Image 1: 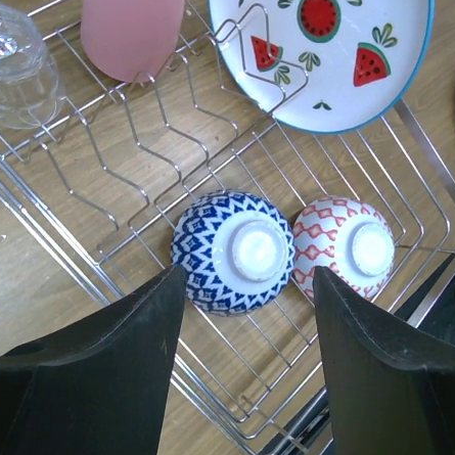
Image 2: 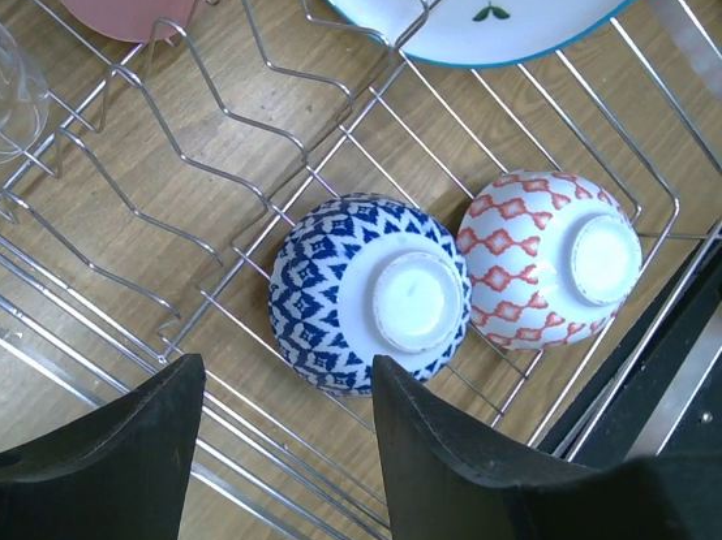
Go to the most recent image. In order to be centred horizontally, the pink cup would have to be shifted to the right.
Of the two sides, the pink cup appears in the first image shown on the left.
